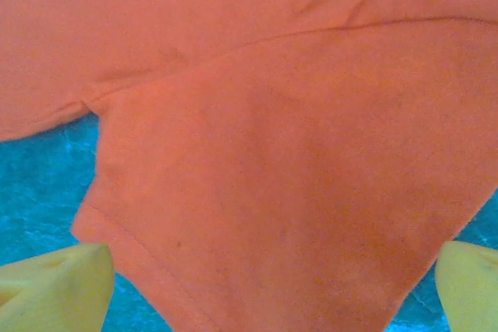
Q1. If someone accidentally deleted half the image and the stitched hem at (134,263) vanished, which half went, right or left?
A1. left

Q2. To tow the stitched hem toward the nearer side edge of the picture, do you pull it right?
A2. no

